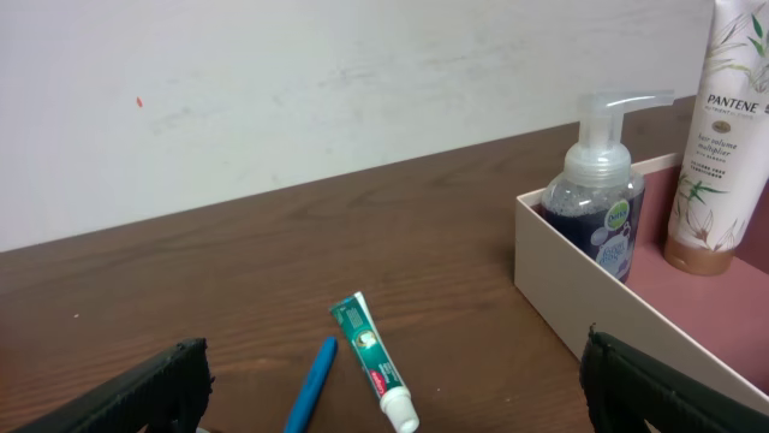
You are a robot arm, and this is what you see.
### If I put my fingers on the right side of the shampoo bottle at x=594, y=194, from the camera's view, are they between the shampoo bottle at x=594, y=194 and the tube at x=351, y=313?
no

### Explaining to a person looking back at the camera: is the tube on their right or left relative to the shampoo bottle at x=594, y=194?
right

